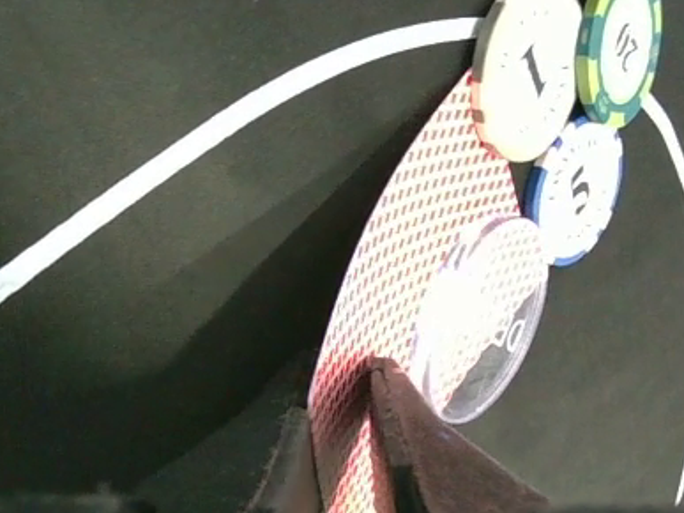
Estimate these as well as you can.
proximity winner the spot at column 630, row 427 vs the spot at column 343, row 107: The spot at column 343, row 107.
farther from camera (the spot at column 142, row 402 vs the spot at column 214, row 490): The spot at column 142, row 402.
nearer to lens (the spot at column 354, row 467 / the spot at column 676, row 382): The spot at column 354, row 467.
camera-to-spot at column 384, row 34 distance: 139mm.
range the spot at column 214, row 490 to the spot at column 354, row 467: 75mm.
